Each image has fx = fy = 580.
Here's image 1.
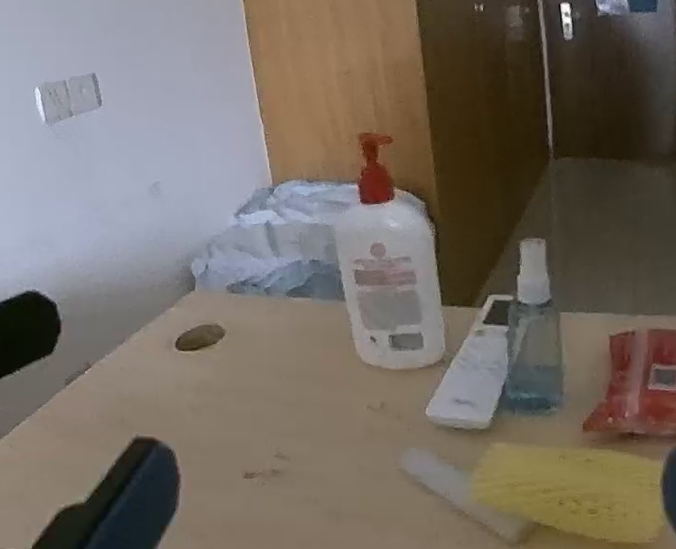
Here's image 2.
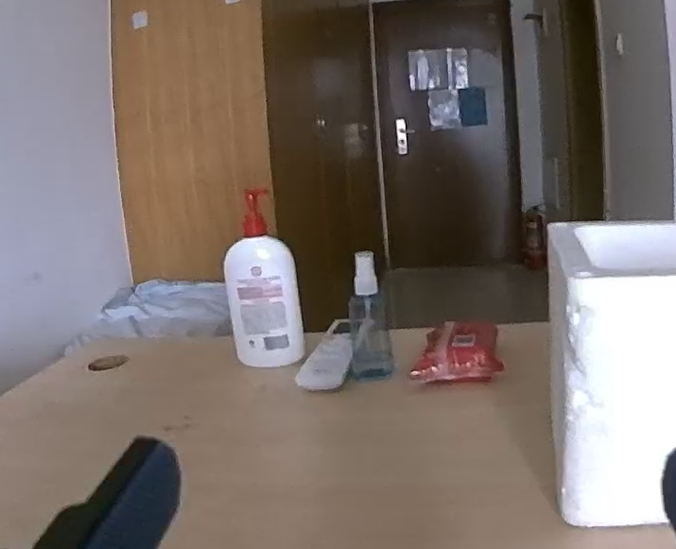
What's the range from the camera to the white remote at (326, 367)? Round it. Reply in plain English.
23 inches from the camera.

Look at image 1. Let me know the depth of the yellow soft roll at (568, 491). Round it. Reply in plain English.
Its depth is about 11 inches.

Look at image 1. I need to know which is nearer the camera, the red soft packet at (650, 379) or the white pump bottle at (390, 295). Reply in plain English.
The red soft packet is closest.

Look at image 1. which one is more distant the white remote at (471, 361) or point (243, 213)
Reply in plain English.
point (243, 213)

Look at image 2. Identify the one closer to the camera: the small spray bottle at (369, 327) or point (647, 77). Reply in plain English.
The small spray bottle at (369, 327) is closer to the camera.

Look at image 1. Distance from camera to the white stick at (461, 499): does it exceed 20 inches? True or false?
false

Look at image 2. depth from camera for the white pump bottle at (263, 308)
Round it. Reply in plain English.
I'd say 24 inches.

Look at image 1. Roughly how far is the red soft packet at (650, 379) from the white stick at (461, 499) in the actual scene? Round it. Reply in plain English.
6 inches or so.

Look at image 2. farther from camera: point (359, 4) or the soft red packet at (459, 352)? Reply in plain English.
My answer is point (359, 4).

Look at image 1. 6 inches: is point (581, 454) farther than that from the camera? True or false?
true

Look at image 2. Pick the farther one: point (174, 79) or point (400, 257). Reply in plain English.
That would be point (400, 257).

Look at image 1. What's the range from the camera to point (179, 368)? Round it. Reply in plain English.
It's roughly 22 inches from the lens.

